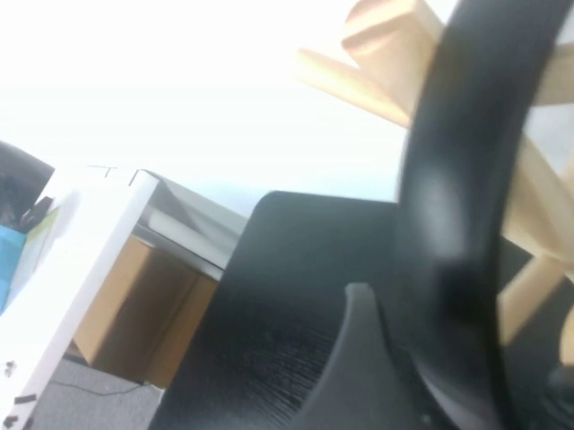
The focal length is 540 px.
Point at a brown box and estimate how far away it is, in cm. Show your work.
Location: (136, 331)
Endpoints: (115, 373), (173, 257)
Span in pixels = sqrt((173 - 115)**2 + (373 - 257)**2) = 130 px
Physical span ~ 43.7 cm
Depth = focal length * physical span / span in pixels = 540 * 43.7 / 130 = 181.5 cm
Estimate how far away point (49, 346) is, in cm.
110.6
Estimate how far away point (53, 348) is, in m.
1.111
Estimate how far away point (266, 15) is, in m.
0.459
